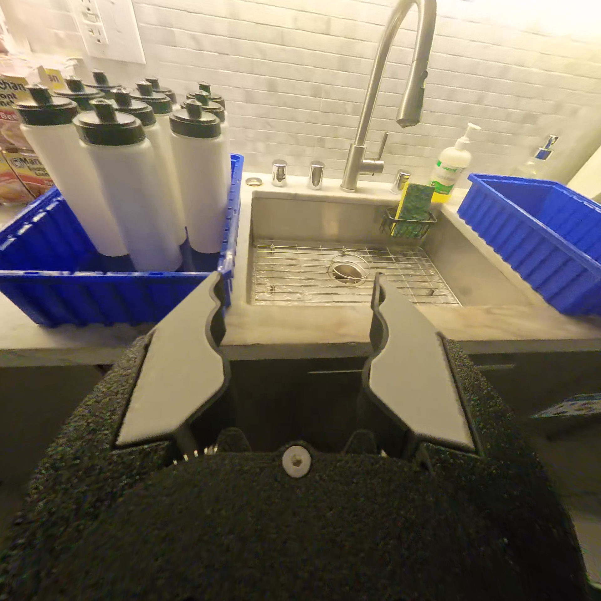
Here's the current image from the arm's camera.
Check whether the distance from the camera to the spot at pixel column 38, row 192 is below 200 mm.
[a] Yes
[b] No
[b] No
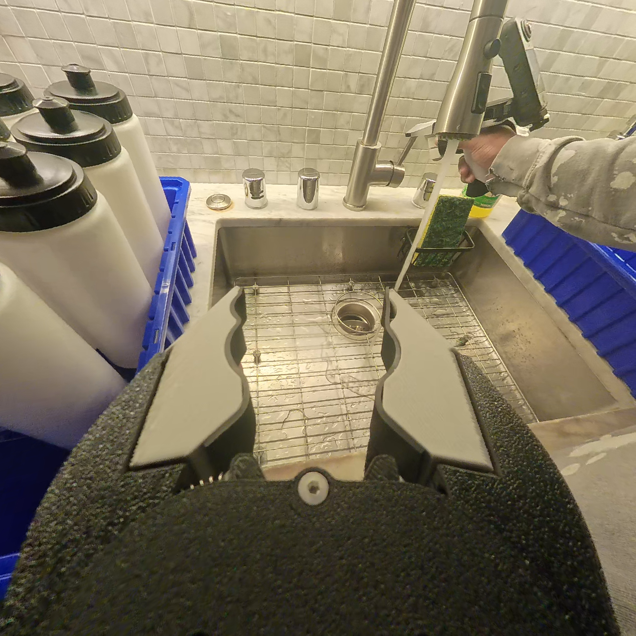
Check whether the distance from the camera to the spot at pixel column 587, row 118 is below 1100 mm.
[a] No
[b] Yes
[b] Yes
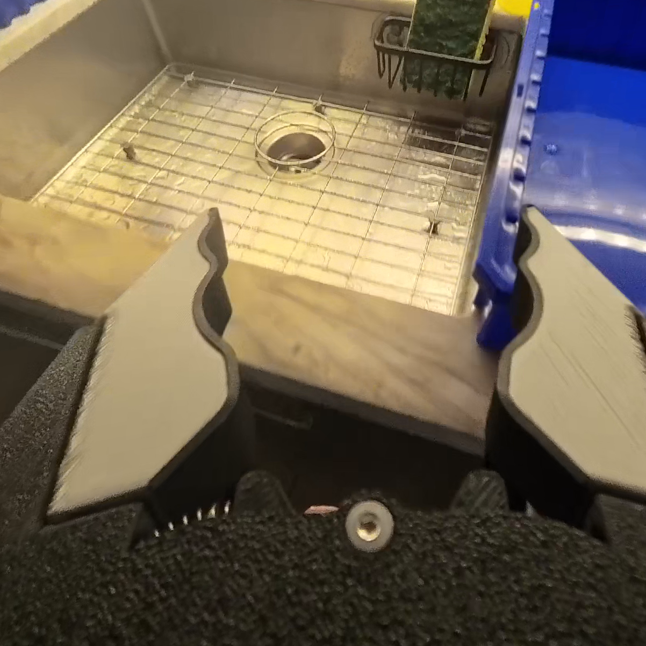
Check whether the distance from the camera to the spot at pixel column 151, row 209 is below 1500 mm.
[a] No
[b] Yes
[b] Yes
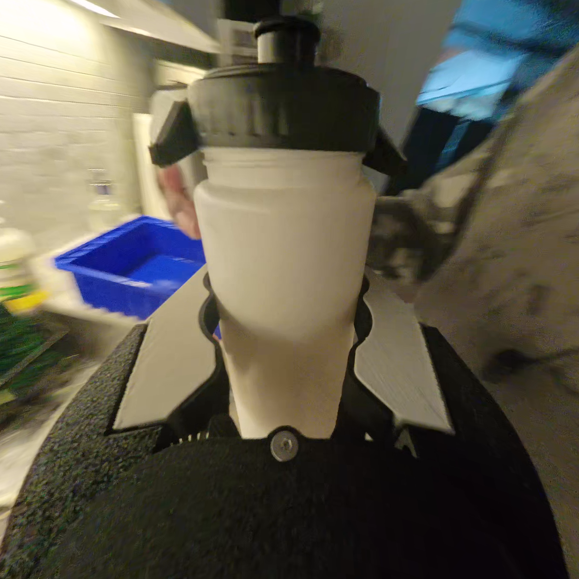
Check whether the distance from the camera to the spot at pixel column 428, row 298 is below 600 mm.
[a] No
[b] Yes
[b] Yes
